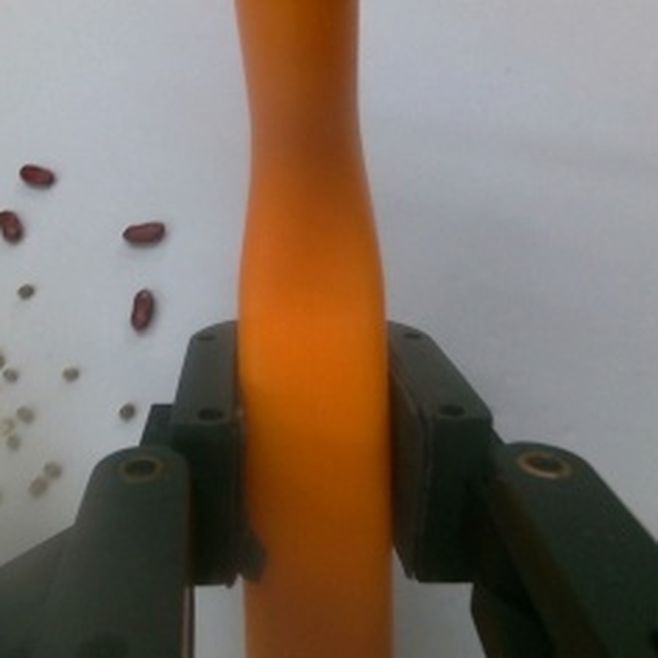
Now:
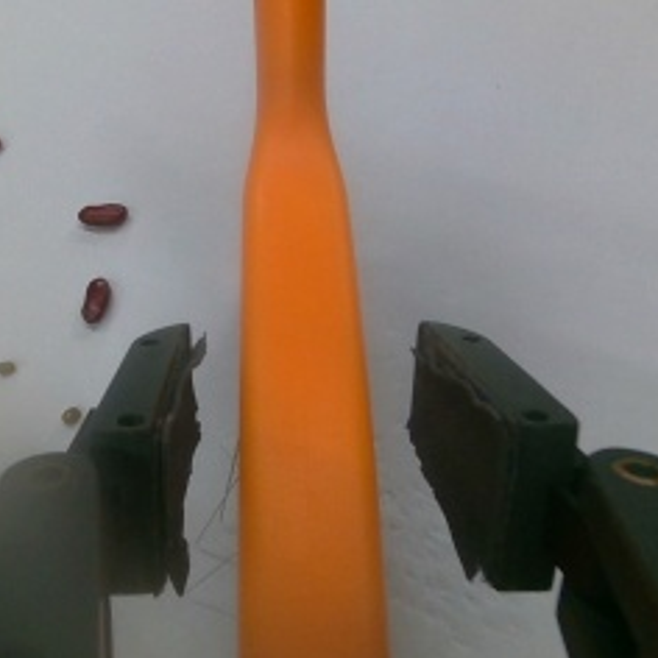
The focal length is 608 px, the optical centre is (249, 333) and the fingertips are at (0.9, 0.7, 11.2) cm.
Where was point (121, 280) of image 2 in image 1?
[163, 289]
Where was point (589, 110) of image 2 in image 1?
[598, 85]
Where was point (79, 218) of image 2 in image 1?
[124, 238]
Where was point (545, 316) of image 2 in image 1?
[557, 292]
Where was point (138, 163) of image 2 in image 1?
[174, 182]
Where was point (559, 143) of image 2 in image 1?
[568, 121]
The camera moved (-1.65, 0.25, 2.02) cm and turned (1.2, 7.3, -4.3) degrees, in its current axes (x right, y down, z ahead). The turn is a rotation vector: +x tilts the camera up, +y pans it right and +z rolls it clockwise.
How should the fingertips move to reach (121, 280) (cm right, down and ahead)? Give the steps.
In image 1: (163, 289)
Lens distortion: small
Without the rotation = (163, 289) rotated by (-1.2, -7.3, 4.3) degrees = (86, 291)
Shift in x = 86 - 121 = -35 px
Pixels from centre = 86 - 249 = -163 px
Depth = (focal length * move right - pixels from centre * move ahead) / shift = (608 * (-1.65) - (-163) * 2.02) / (-35) = (-1003.2 - (-329.26)) / (-35) = -673.94 / (-35) = 19.3 cm
Right of the camera = (x - centre x) * depth / focal length = (121 - 249) * 19.3 / 608 = -4.1 cm
Down from the camera = (y - centre y) * depth / focal length = (280 - 333) * 19.3 / 608 = -1.7 cm
Offset = (right, down, depth) - fingertips = (-4.1, -1.7, 19.3) - (0.9, 0.7, 11.2) = (-5.0, -2.4, 8.1) cm
Between the fingers? no
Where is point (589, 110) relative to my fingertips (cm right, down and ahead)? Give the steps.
In image 1: (598, 85)
Lens distortion: small
Without the rotation = (598, 85) rotated by (-1.2, -7.3, 4.3) degrees = (515, 137)
Shift in x = 515 - 589 = -74 px
Pixels from centre = 515 - 249 = 266 px
Depth = (focal length * move right - pixels from centre * move ahead) / shift = (608 * (-1.65) - 266 * 2.02) / (-74) = (-1003.2 - 537.32) / (-74) = -1540.52 / (-74) = 20.8 cm
Right of the camera = (x - centre x) * depth / focal length = (589 - 249) * 20.8 / 608 = 11.6 cm
Down from the camera = (y - centre y) * depth / focal length = (110 - 333) * 20.8 / 608 = -7.6 cm
Offset = (right, down, depth) - fingertips = (11.6, -7.6, 20.8) - (0.9, 0.7, 11.2) = (10.7, -8.3, 9.6) cm
Between the fingers? no
